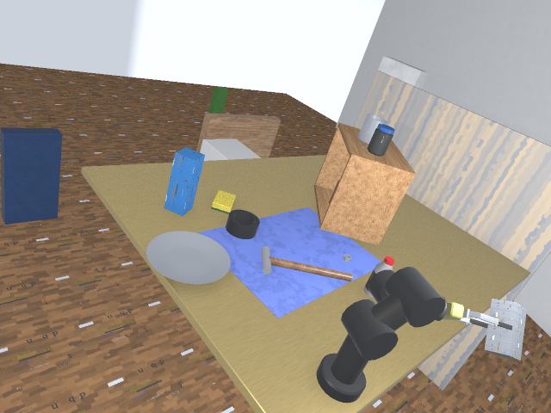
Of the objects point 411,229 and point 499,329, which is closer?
point 499,329

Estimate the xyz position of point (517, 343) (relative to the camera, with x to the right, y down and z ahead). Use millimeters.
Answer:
(621, 352, 1030)

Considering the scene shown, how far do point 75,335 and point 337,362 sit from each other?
4.505 feet

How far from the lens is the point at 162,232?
1230mm

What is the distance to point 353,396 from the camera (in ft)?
2.906

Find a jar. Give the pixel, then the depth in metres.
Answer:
(380, 139), 1.451 metres

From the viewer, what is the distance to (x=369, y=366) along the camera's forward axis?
101.4cm

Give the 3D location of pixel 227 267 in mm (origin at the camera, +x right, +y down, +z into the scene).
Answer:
(-136, 173, 1147)

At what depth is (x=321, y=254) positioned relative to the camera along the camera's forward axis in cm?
139.8

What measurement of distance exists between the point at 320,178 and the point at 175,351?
105.1 centimetres

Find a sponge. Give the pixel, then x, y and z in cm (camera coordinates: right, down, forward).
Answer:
(223, 201), at (-18.8, -1.7, 145.0)

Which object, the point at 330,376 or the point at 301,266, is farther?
the point at 301,266

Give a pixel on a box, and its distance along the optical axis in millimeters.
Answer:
[183,181], 1285 millimeters

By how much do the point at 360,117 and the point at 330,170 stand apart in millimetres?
666

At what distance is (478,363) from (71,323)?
229.5 cm

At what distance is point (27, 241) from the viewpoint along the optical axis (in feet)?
7.182

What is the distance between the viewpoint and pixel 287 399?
86.0 cm

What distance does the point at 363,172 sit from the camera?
143.5 centimetres

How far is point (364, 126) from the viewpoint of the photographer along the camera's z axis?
158.6cm

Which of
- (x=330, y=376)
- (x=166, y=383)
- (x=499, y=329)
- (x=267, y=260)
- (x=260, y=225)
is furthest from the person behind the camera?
(x=166, y=383)
